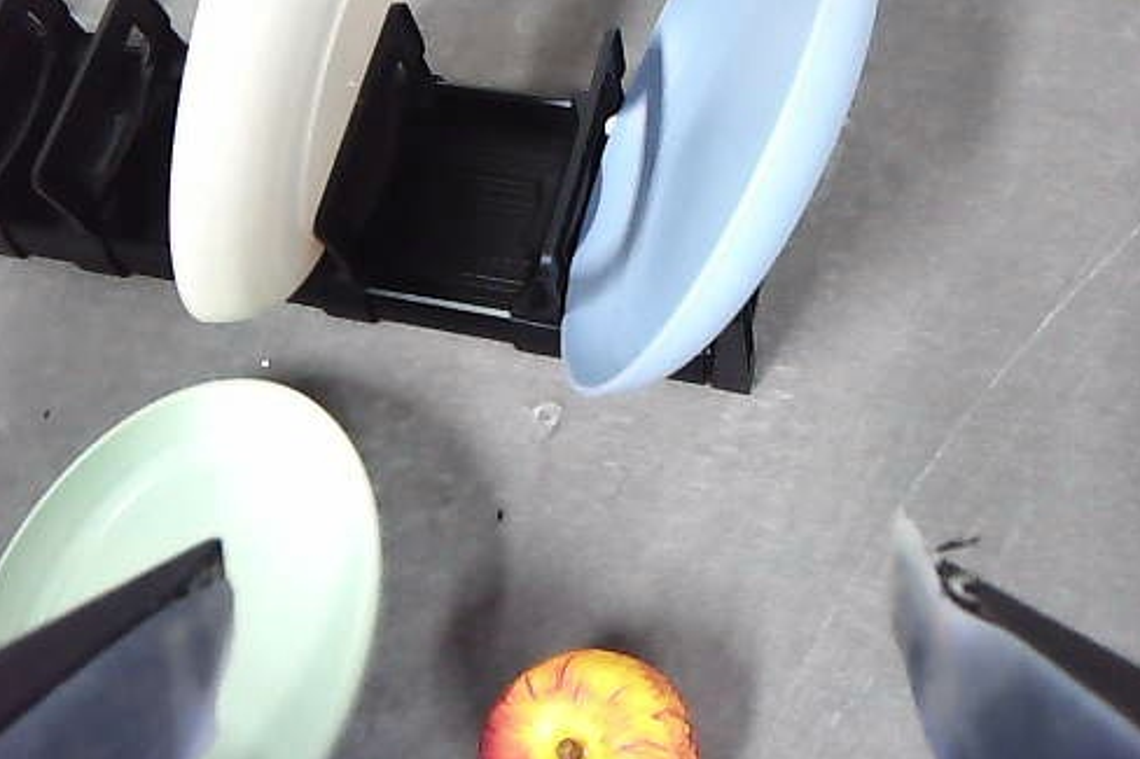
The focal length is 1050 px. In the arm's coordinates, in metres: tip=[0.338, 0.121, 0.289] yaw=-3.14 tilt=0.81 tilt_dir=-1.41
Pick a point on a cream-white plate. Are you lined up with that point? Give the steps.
Cream-white plate: at (283, 54)
Going straight down, the gripper lands at: (675, 732)
Offset right in the picture ≈ -0.098 m
Offset up in the picture ≈ 0.172 m
Picture right, in the arm's axes = (cos(yaw), sin(yaw)) = (cos(-3.14), sin(-3.14)) = (-1.000, -0.002)
Picture up, in the arm's axes = (-sin(yaw), cos(yaw)) = (0.002, -1.000)
Move = offset right × picture right + offset up × picture up = -0.098 × (-1.000, -0.002) + 0.172 × (0.002, -1.000) = (0.098, -0.172) m
New position = tip + move = (0.338, 0.121) + (0.098, -0.172) = (0.436, -0.051) m
Length of the move = √(0.098² + (-0.172)²) = 0.198 m
Lined up (within 0.02 m)? 0.198 ≥ 0.02, so no
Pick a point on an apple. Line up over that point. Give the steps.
Apple: at (589, 755)
Going straight down, the gripper lands at: (675, 732)
Offset right in the picture ≈ -0.026 m
Offset up in the picture ≈ -0.007 m
Picture right, in the arm's axes = (cos(yaw), sin(yaw)) = (cos(-3.14), sin(-3.14)) = (-1.000, -0.002)
Picture up, in the arm's axes = (-sin(yaw), cos(yaw)) = (0.002, -1.000)
Move = offset right × picture right + offset up × picture up = -0.026 × (-1.000, -0.002) + (-0.007) × (0.002, -1.000) = (0.026, 0.007) m
New position = tip + move = (0.338, 0.121) + (0.026, 0.007) = (0.364, 0.128) m
Length of the move = √(0.026² + 0.007²) = 0.027 m
Lined up already (within 0.02 m)? 0.027 ≥ 0.02, so no
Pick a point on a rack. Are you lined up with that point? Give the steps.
Rack: at (470, 216)
Going straight down, the gripper lands at: (675, 732)
Offset right in the picture ≈ -0.086 m
Offset up in the picture ≈ 0.219 m
Picture right, in the arm's axes = (cos(yaw), sin(yaw)) = (cos(-3.14), sin(-3.14)) = (-1.000, -0.002)
Picture up, in the arm's axes = (-sin(yaw), cos(yaw)) = (0.002, -1.000)
Move = offset right × picture right + offset up × picture up = -0.086 × (-1.000, -0.002) + 0.219 × (0.002, -1.000) = (0.086, -0.219) m
New position = tip + move = (0.338, 0.121) + (0.086, -0.219) = (0.424, -0.098) m
Length of the move = √(0.086² + (-0.219)²) = 0.235 m
Lined up (within 0.02 m)? 0.235 ≥ 0.02, so no
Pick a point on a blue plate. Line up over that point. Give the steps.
Blue plate: at (727, 110)
Going straight down, the gripper lands at: (675, 732)
Offset right in the picture ≈ 0.027 m
Offset up in the picture ≈ 0.208 m
Picture right, in the arm's axes = (cos(yaw), sin(yaw)) = (cos(-3.14), sin(-3.14)) = (-1.000, -0.002)
Picture up, in the arm's axes = (-sin(yaw), cos(yaw)) = (0.002, -1.000)
Move = offset right × picture right + offset up × picture up = 0.027 × (-1.000, -0.002) + 0.208 × (0.002, -1.000) = (-0.027, -0.208) m
New position = tip + move = (0.338, 0.121) + (-0.027, -0.208) = (0.311, -0.087) m
Length of the move = √((-0.027)² + (-0.208)²) = 0.210 m
Lined up already (within 0.02 m)? 0.210 ≥ 0.02, so no
